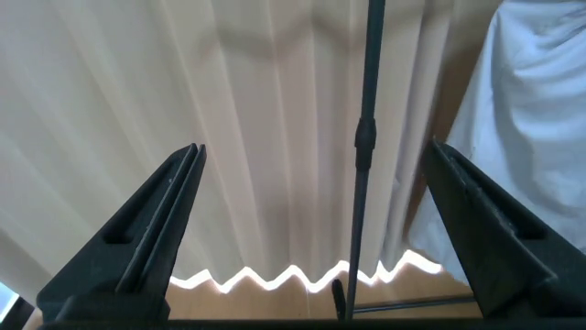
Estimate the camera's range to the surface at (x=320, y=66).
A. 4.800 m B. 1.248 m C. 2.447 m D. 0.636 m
D
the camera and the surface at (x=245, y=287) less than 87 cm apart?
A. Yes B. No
B
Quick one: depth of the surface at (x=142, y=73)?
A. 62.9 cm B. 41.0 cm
A
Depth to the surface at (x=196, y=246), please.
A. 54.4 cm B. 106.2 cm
B
